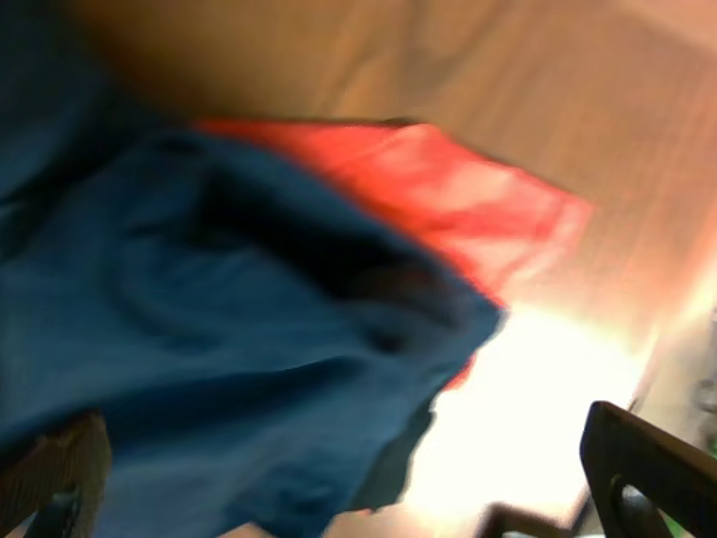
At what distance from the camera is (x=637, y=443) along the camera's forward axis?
0.080 meters

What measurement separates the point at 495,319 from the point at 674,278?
0.134 meters

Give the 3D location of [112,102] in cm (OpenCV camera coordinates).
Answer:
(-11.6, -7.9, 22.3)

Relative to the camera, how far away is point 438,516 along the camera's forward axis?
361 millimetres

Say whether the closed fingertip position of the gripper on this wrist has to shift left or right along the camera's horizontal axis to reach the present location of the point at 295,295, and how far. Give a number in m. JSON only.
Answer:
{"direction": "left", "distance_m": 0.029}

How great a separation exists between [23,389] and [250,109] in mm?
190

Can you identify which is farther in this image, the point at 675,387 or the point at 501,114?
the point at 675,387

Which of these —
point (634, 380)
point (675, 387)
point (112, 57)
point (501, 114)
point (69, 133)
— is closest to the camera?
point (69, 133)

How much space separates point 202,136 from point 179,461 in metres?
0.171

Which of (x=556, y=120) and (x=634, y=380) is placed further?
(x=634, y=380)

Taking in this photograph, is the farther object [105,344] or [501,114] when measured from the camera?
[501,114]

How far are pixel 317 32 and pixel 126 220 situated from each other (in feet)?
0.521

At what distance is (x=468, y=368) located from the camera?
1.117 feet

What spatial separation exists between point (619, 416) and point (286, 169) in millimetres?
228

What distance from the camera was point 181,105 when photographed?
0.285m

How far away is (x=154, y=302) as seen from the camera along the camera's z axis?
222mm

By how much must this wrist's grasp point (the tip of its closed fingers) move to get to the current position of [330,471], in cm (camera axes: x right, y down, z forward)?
(-1.4, 9.3, 21.0)

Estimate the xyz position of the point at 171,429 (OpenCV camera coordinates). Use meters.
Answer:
(-0.096, 0.082, 0.245)

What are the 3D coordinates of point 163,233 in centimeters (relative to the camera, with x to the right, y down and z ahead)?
(-9.4, -1.7, 23.0)

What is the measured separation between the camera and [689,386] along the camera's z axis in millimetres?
1326

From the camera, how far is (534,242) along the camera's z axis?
1.076ft

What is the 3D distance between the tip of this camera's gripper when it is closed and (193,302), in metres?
0.156

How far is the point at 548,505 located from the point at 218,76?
1.252 feet

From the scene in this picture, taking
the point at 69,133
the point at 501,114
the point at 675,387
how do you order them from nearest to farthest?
1. the point at 69,133
2. the point at 501,114
3. the point at 675,387

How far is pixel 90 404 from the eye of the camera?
0.227 metres

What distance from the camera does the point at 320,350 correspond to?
0.253 m

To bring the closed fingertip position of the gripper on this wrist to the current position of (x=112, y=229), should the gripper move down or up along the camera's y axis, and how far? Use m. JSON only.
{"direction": "up", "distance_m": 0.053}
